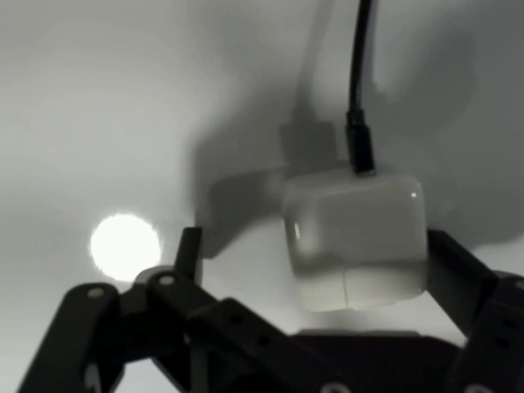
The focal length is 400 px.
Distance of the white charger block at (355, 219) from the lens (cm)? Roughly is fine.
13 cm.

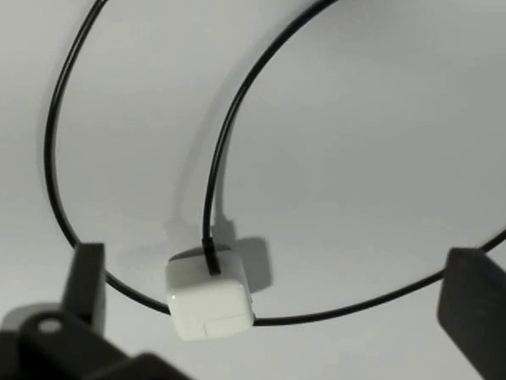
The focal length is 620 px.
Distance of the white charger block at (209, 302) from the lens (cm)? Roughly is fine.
34 cm.

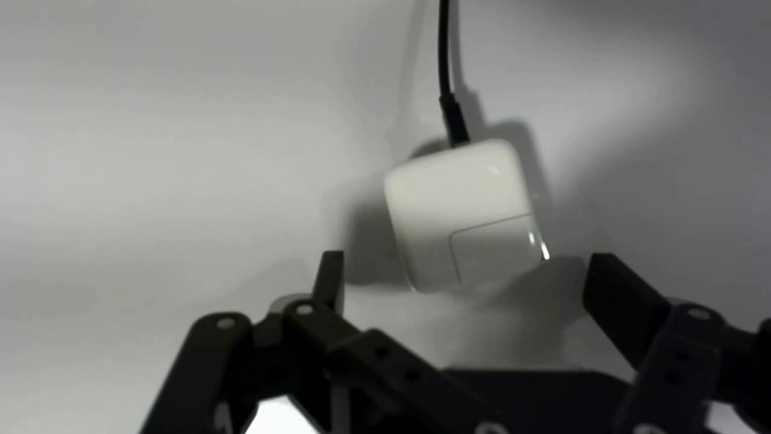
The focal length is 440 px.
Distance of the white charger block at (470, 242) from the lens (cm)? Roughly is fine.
14 cm.

